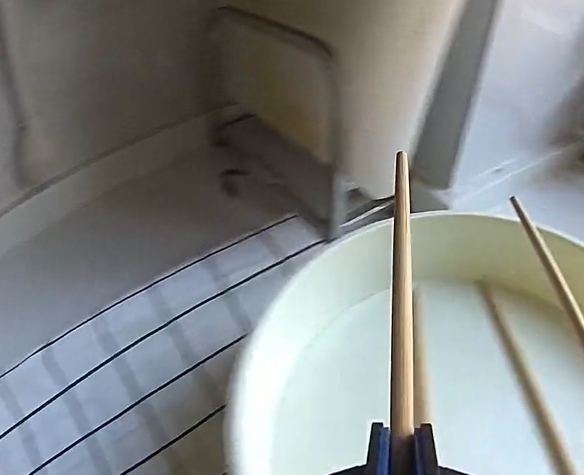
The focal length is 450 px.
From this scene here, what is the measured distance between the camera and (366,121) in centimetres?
28.5

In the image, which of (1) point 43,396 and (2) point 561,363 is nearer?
(2) point 561,363

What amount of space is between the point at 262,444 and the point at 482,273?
0.198 meters

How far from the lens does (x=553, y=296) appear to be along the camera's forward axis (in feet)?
0.954

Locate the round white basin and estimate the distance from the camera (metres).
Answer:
[286,311], 0.244 metres

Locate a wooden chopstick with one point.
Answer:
(402,311)

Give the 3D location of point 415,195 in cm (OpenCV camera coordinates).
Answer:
(10.8, -3.9, 38.6)

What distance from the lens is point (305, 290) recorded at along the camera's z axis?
0.842 ft

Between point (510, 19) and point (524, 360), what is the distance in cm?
24.7

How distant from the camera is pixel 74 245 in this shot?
0.407 metres

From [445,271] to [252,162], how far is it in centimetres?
24.5

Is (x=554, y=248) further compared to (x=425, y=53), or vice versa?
(x=554, y=248)

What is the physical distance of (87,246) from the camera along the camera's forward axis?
0.404 m

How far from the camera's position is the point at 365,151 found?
0.976ft

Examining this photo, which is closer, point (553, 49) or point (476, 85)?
point (476, 85)

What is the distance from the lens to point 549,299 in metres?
0.293

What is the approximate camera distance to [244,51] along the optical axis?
1.270 feet

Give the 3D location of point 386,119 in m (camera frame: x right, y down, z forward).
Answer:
(0.057, -0.077, 0.276)

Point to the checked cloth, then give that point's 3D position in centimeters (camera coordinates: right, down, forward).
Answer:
[39, 420], at (-19.4, 11.7, 27.1)

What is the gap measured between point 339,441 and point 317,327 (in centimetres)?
7.7
